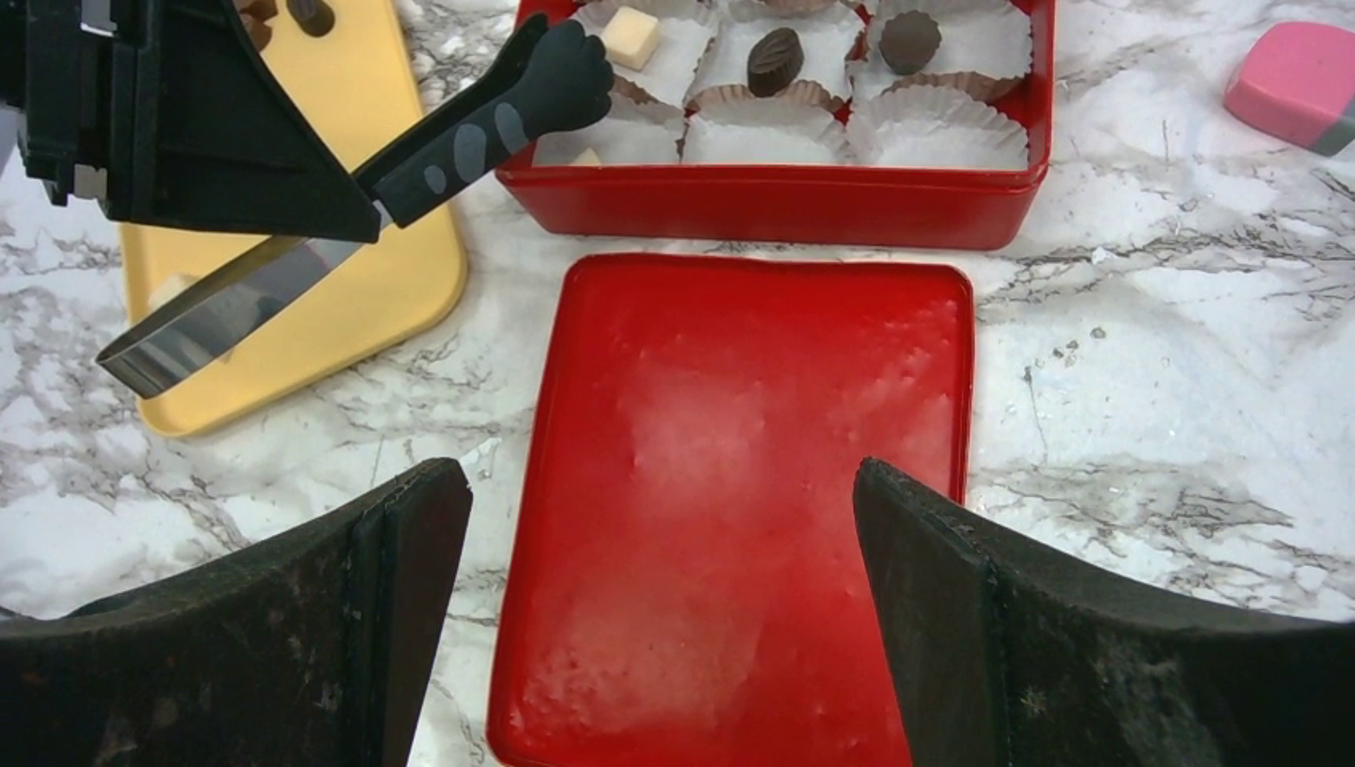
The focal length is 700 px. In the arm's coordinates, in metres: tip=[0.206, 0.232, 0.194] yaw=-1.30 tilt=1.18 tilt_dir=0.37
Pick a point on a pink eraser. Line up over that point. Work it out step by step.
Pink eraser: at (1291, 88)
Where the gripper would land: (772, 538)
Offset right in the picture ≈ 0.232 m
Offset up in the picture ≈ 0.178 m
Picture right, in the arm's axes = (cos(yaw), sin(yaw)) = (cos(-1.30), sin(-1.30)) = (0.267, -0.964)
Picture up, in the arm's axes = (-sin(yaw), cos(yaw)) = (0.964, 0.267)
Move = offset right × picture right + offset up × picture up = 0.232 × (0.267, -0.964) + 0.178 × (0.964, 0.267) = (0.234, -0.176) m
Target = tip + move = (0.206, 0.232) + (0.234, -0.176) = (0.440, 0.056) m
Length of the move = √(0.234² + (-0.176)²) = 0.293 m
Lined up before moving (within 0.02 m)? 0.293 ≥ 0.02, so no
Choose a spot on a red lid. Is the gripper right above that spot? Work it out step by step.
Red lid: at (745, 374)
Where the gripper would land: (772, 538)
Offset right in the picture ≈ -0.008 m
Offset up in the picture ≈ 0.078 m
Picture right, in the arm's axes = (cos(yaw), sin(yaw)) = (cos(-1.30), sin(-1.30)) = (0.267, -0.964)
Picture up, in the arm's axes = (-sin(yaw), cos(yaw)) = (0.964, 0.267)
Move = offset right × picture right + offset up × picture up = -0.008 × (0.267, -0.964) + 0.078 × (0.964, 0.267) = (0.073, 0.029) m
Target = tip + move = (0.206, 0.232) + (0.073, 0.029) = (0.279, 0.261) m
Length of the move = √(0.073² + 0.029²) = 0.079 m
Lined up (within 0.02 m)? 0.079 ≥ 0.02, so no
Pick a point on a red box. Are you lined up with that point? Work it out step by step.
Red box: at (844, 206)
Where the gripper would land: (772, 538)
Offset right in the picture ≈ 0.045 m
Offset up in the picture ≈ 0.139 m
Picture right, in the arm's axes = (cos(yaw), sin(yaw)) = (cos(-1.30), sin(-1.30)) = (0.267, -0.964)
Picture up, in the arm's axes = (-sin(yaw), cos(yaw)) = (0.964, 0.267)
Move = offset right × picture right + offset up × picture up = 0.045 × (0.267, -0.964) + 0.139 × (0.964, 0.267) = (0.146, -0.006) m
Target = tip + move = (0.206, 0.232) + (0.146, -0.006) = (0.352, 0.226) m
Length of the move = √(0.146² + (-0.006)²) = 0.146 m
Lined up (within 0.02 m)? 0.146 ≥ 0.02, so no
